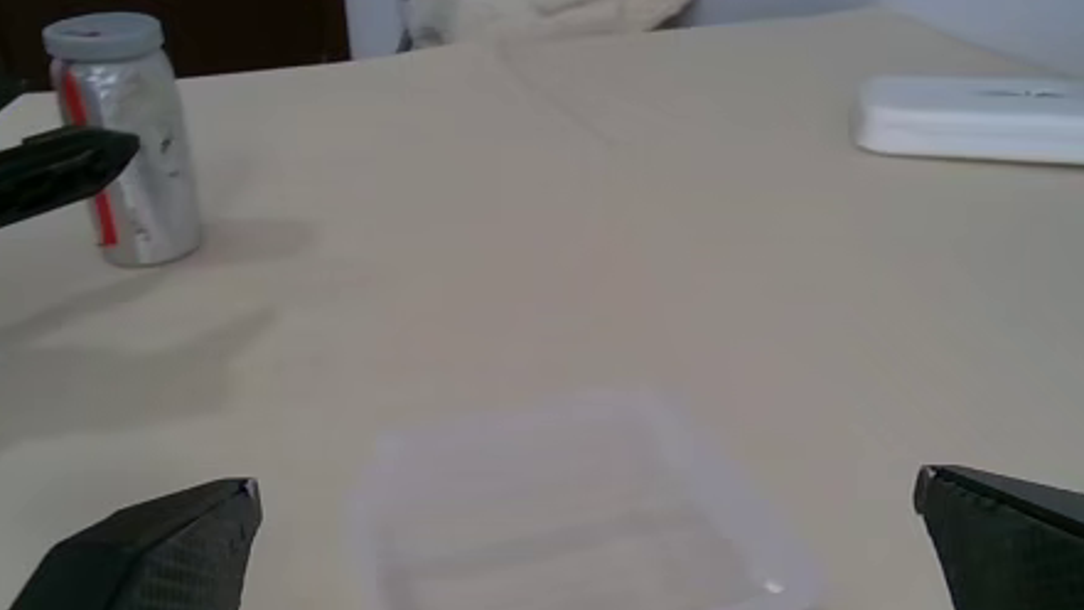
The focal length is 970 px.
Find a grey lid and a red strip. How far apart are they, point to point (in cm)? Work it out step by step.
Grey lid: pixel (104, 38), depth ≈ 41.8 cm
Red strip: pixel (72, 89), depth ≈ 42.2 cm
Difference across the image ≈ 2.6 cm
Depth difference = 42.2 − 41.8 = 0.4 cm
Total distance = √(difference across the image² + depth difference²) = √(2.6² + 0.4²) = 2.6 cm
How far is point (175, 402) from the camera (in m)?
0.38
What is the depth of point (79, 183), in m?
0.39
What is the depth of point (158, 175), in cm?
45.6
